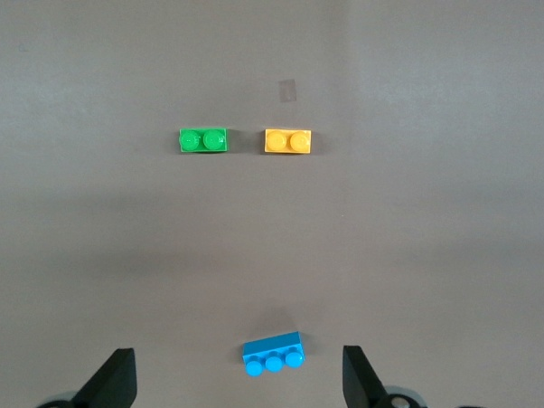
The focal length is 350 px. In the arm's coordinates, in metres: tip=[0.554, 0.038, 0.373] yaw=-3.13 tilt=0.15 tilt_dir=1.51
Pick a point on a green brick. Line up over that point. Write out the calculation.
Green brick: pixel (194, 139)
Where the gripper would land: (258, 204)
Error right in the picture: about -0.082 m
Error up in the picture: about 0.098 m
Picture right, in the arm's axes = (cos(yaw), sin(yaw)) = (cos(-3.13), sin(-3.13)) = (-1.000, -0.012)
Picture up, in the arm's axes = (-sin(yaw), cos(yaw)) = (0.012, -1.000)
Move = error right * picture right + error up * picture up = -0.082 * (-1.000, -0.012) + 0.098 * (0.012, -1.000) = (0.083, -0.097) m
New position = tip + move = (0.554, 0.038) + (0.083, -0.097) = (0.637, -0.059) m
Distance to move = sqrt(0.083^2 + (-0.097)^2) = 0.128 m
Lined up already (within 0.02 m)? 0.128 >= 0.02, so no
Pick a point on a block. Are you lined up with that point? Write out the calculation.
Block: pixel (271, 353)
Where the gripper would land: (258, 204)
Error right in the picture: about 0.015 m
Error up in the picture: about -0.228 m
Picture right, in the arm's axes = (cos(yaw), sin(yaw)) = (cos(-3.13), sin(-3.13)) = (-1.000, -0.012)
Picture up, in the arm's axes = (-sin(yaw), cos(yaw)) = (0.012, -1.000)
Move = error right * picture right + error up * picture up = 0.015 * (-1.000, -0.012) + (-0.228) * (0.012, -1.000) = (-0.018, 0.228) m
New position = tip + move = (0.554, 0.038) + (-0.018, 0.228) = (0.536, 0.266) m
Distance to move = sqrt((-0.018)^2 + 0.228^2) = 0.229 m
Lined up (within 0.02 m)? 0.229 >= 0.02, so no
